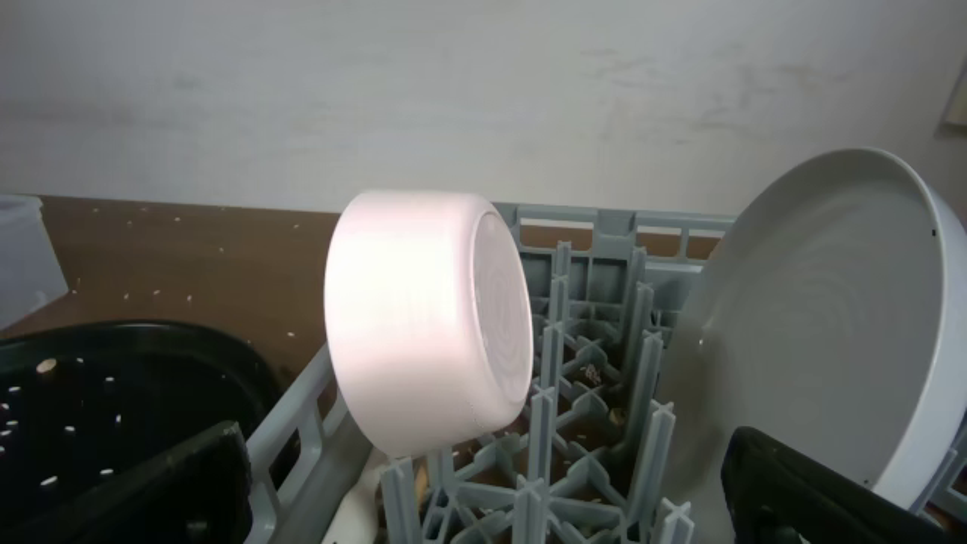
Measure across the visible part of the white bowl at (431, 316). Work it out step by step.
Real size ~ 9.1 cm
Edge pixels: (417, 192), (438, 447)
Size in the image = sqrt((438 - 417)**2 + (447 - 192)**2) = 256 px
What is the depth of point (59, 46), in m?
0.662
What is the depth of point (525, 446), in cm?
30.2
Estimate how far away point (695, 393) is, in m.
0.282
